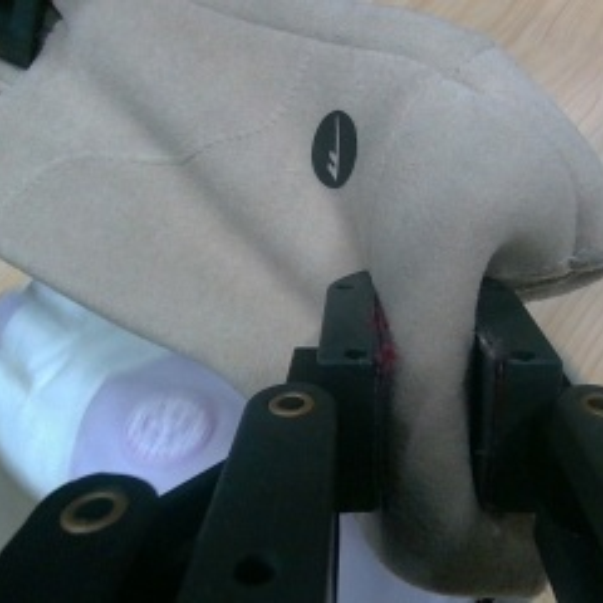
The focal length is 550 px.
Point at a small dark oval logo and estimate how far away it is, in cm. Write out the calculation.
Location: (332, 149)
Edges: (334, 111), (334, 187)
Span in the image = 187 - 111 = 76 px
Physical span ~ 1.6 cm
Distance = focal length * physical span / span in the image = 550 * 1.6 / 76 = 11.6 cm
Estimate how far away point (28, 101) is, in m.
0.14
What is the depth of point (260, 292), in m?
0.13
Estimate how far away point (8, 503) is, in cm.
22.6
